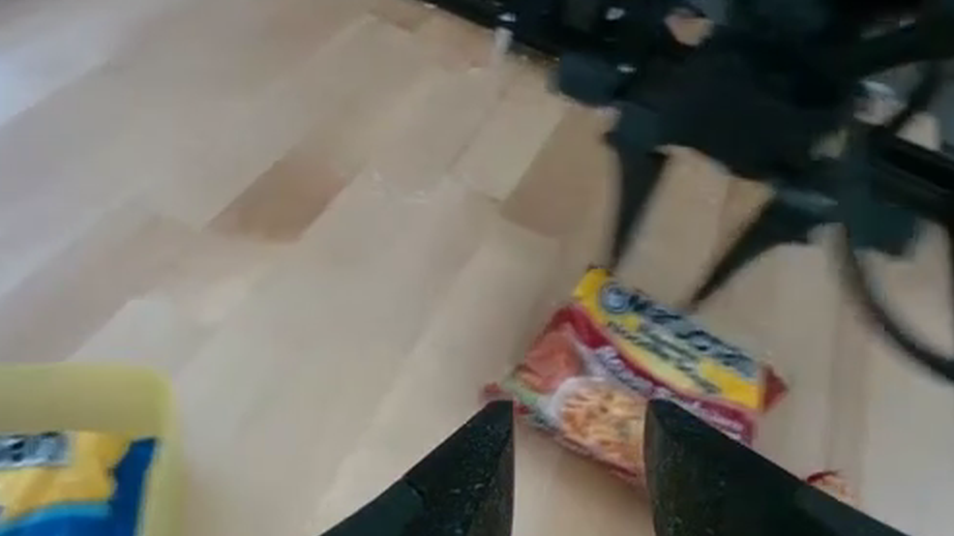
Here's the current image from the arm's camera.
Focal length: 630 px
(1) If objects in the photo were listed from top to bottom, which of the blue-and-yellow crinkly plastic noodle packet near (33, 444) or the red-brown Maruchan packet near (622, 353) would come earlier?
a: the blue-and-yellow crinkly plastic noodle packet
b: the red-brown Maruchan packet
Solution: b
(2) If this photo were printed on thin paper and viewed through the back against a light, would the red-brown Maruchan packet near (622, 353) appear to the left or right of the blue-and-yellow crinkly plastic noodle packet near (33, 444)?
a: left
b: right
Solution: a
(3) From which side of the photo should a sideways-moving cover start so that the red-brown Maruchan packet near (622, 353) stays visible longer than the blue-and-yellow crinkly plastic noodle packet near (33, 444), left or right?
a: left
b: right
Solution: a
